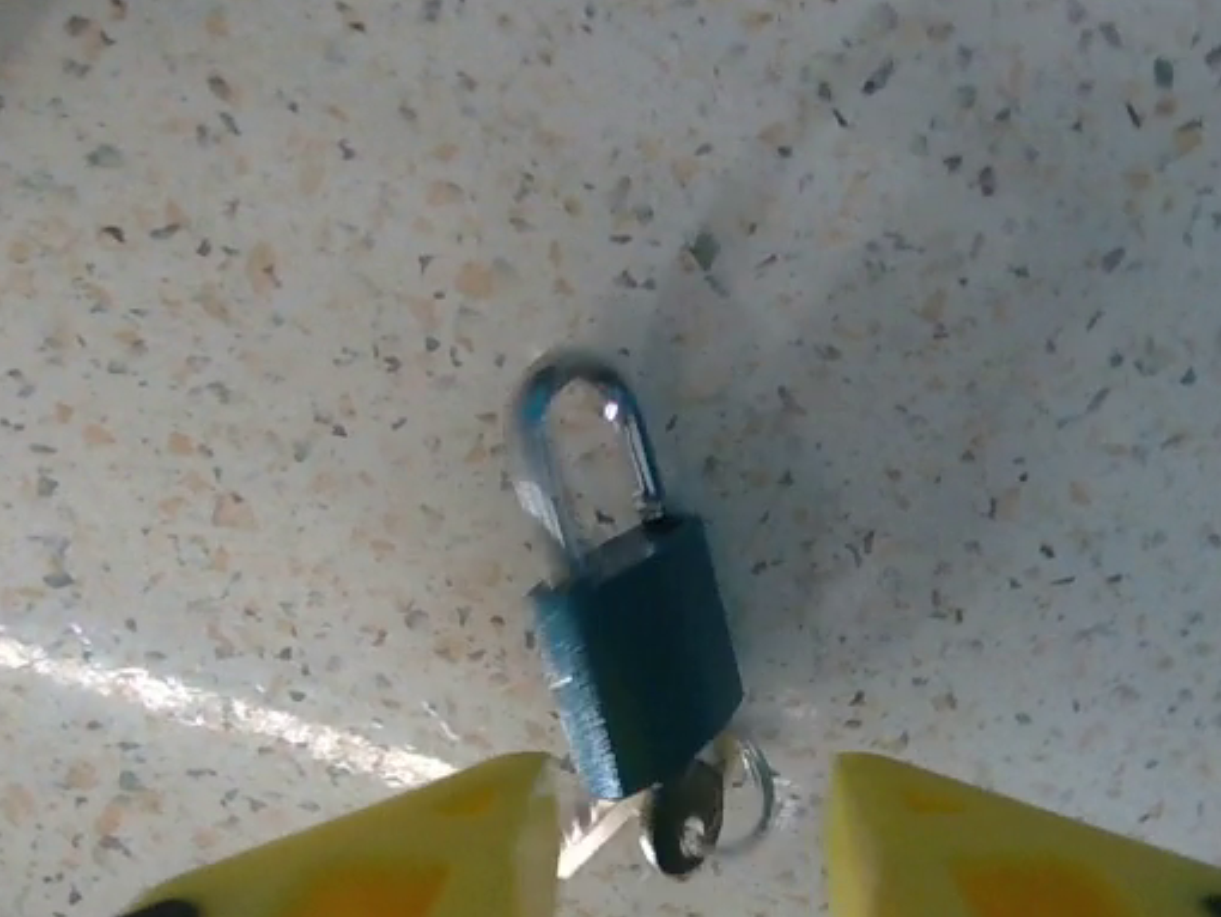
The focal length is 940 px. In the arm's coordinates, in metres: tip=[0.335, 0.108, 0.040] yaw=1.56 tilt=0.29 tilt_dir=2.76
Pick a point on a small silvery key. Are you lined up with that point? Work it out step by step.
Small silvery key: pixel (690, 820)
Going straight down, the gripper lands at: (676, 724)
Error right in the picture: about 0.003 m
Error up in the picture: about -0.017 m
Picture right, in the arm's axes = (cos(yaw), sin(yaw)) = (cos(1.56), sin(1.56)) = (0.011, 1.000)
Picture up, in the arm's axes = (-sin(yaw), cos(yaw)) = (-1.000, 0.011)
Move = error right * picture right + error up * picture up = 0.003 * (0.011, 1.000) + (-0.017) * (-1.000, 0.011) = (0.017, 0.003) m
New position = tip + move = (0.335, 0.108) + (0.017, 0.003) = (0.352, 0.111) m
Distance to move = sqrt(0.017^2 + 0.003^2) = 0.017 m
Lined up (within 0.02 m)? 0.017 < 0.02, so yes
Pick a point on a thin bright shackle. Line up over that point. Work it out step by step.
Thin bright shackle: pixel (578, 439)
Going straight down, the gripper lands at: (676, 724)
Error right in the picture: about -0.010 m
Error up in the picture: about 0.032 m
Picture right, in the arm's axes = (cos(yaw), sin(yaw)) = (cos(1.56), sin(1.56)) = (0.011, 1.000)
Picture up, in the arm's axes = (-sin(yaw), cos(yaw)) = (-1.000, 0.011)
Move = error right * picture right + error up * picture up = -0.010 * (0.011, 1.000) + 0.032 * (-1.000, 0.011) = (-0.032, -0.010) m
New position = tip + move = (0.335, 0.108) + (-0.032, -0.010) = (0.303, 0.098) m
Distance to move = sqrt((-0.032)^2 + (-0.010)^2) = 0.034 m
Lined up before the move (within 0.02 m)? 0.034 >= 0.02, so no
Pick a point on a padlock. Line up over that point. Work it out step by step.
Padlock: pixel (635, 647)
Going straight down, the gripper lands at: (676, 724)
Error right in the picture: about -0.004 m
Error up in the picture: about 0.010 m
Picture right, in the arm's axes = (cos(yaw), sin(yaw)) = (cos(1.56), sin(1.56)) = (0.011, 1.000)
Picture up, in the arm's axes = (-sin(yaw), cos(yaw)) = (-1.000, 0.011)
Move = error right * picture right + error up * picture up = -0.004 * (0.011, 1.000) + 0.010 * (-1.000, 0.011) = (-0.010, -0.004) m
New position = tip + move = (0.335, 0.108) + (-0.010, -0.004) = (0.325, 0.104) m
Distance to move = sqrt((-0.010)^2 + (-0.004)^2) = 0.011 m
Lined up before the move (within 0.02 m)? 0.011 < 0.02, so yes
